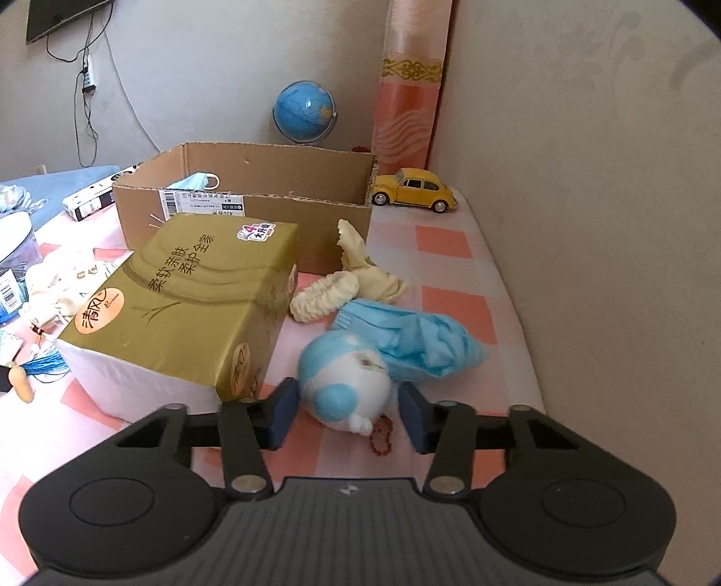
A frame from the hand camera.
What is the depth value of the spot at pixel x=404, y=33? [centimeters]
Around 56.3 centimeters.
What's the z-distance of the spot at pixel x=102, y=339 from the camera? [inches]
About 4.7 inches.
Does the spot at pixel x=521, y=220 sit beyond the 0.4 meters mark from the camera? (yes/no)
no
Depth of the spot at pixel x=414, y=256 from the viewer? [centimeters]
Looks like 30.1 centimeters.
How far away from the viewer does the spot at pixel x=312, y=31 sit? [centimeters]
Looks like 87.1 centimeters.
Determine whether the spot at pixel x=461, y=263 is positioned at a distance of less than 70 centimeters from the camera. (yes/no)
yes
